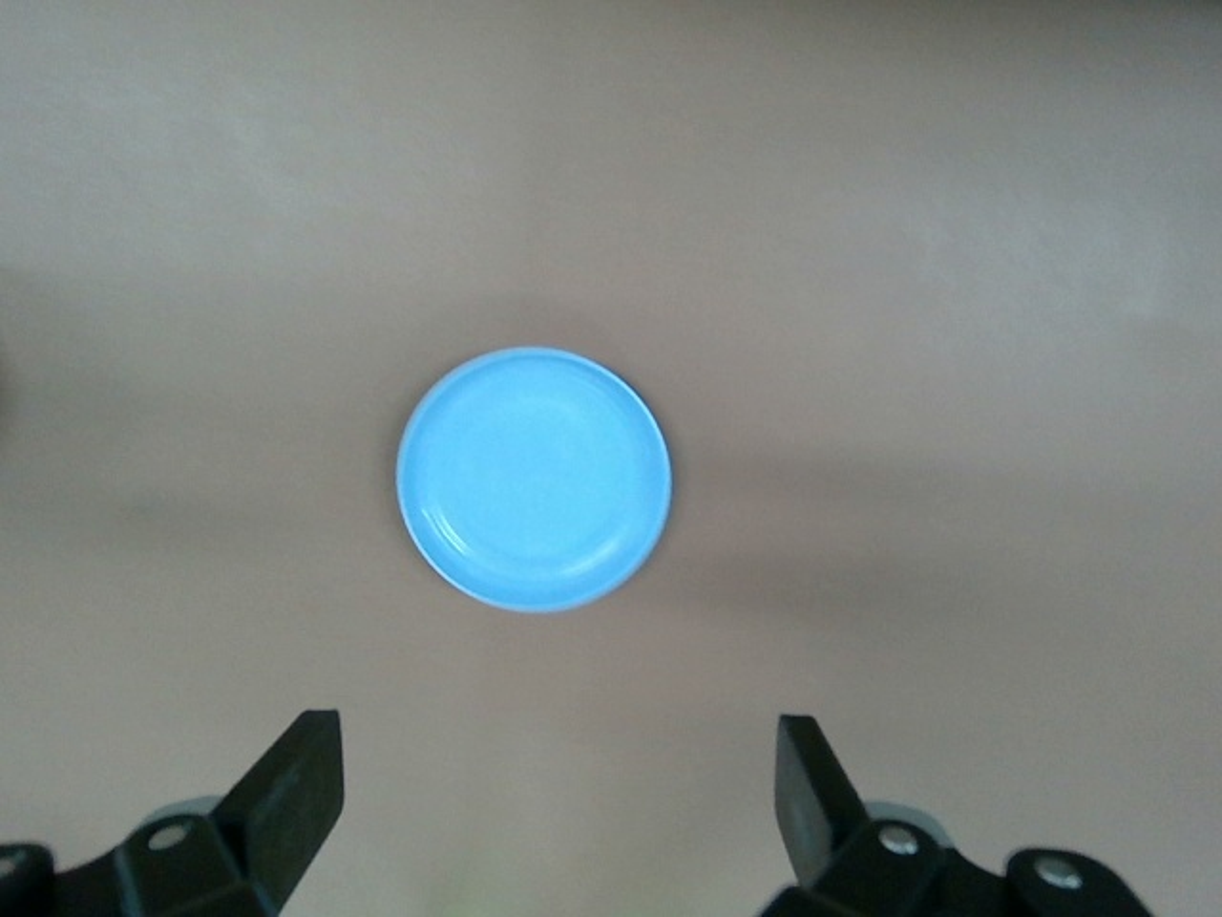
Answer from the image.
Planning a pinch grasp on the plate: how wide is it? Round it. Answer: ~20 cm
